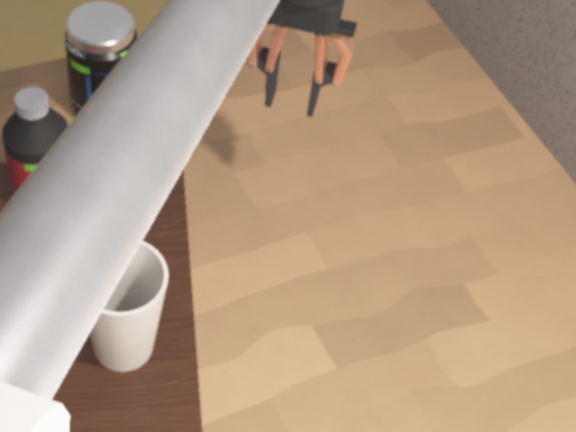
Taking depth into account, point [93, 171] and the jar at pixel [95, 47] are 63.8 centimeters apart.
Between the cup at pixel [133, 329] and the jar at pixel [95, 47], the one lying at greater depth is the jar.
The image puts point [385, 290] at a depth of 90.6 centimeters.
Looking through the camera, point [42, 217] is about 27.2 centimeters away.
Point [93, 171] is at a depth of 29.2 centimeters.
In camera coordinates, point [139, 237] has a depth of 30.3 centimeters.
